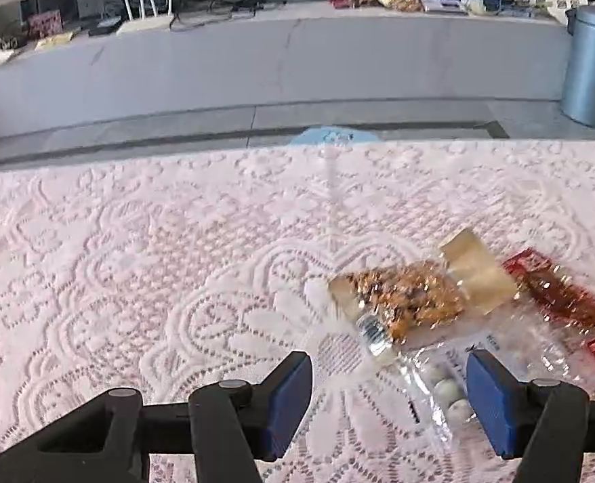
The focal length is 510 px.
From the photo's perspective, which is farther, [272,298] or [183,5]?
[183,5]

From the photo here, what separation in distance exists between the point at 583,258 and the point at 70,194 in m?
0.505

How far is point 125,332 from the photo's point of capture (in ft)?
1.131

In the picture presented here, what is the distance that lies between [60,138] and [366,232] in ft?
5.268

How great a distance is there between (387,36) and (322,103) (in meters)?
0.319

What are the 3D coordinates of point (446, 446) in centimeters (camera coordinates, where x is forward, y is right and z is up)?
(25.5, 7.9, -11.4)

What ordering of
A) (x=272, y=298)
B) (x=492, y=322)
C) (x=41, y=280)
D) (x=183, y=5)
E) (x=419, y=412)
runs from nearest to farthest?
1. (x=419, y=412)
2. (x=492, y=322)
3. (x=272, y=298)
4. (x=41, y=280)
5. (x=183, y=5)

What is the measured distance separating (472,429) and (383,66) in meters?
1.521

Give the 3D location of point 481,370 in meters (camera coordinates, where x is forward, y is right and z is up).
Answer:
(0.119, 0.046, -0.033)

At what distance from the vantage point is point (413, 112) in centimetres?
160.7

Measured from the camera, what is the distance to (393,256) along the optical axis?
38.8 centimetres

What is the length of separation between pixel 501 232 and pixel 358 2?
1.464 m

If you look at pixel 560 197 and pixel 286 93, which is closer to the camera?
pixel 560 197

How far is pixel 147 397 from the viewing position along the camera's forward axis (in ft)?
0.981

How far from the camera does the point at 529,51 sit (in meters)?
1.521

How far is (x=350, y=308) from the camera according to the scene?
34.3 cm

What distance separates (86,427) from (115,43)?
5.647 feet

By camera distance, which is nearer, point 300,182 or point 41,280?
point 41,280

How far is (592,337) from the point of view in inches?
11.05

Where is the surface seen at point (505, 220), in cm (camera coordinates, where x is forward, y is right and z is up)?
(41.4, 18.1, 1.9)

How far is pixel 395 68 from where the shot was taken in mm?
1604

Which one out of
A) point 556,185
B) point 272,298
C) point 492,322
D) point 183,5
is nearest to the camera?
point 492,322

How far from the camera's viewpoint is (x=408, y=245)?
15.64 inches
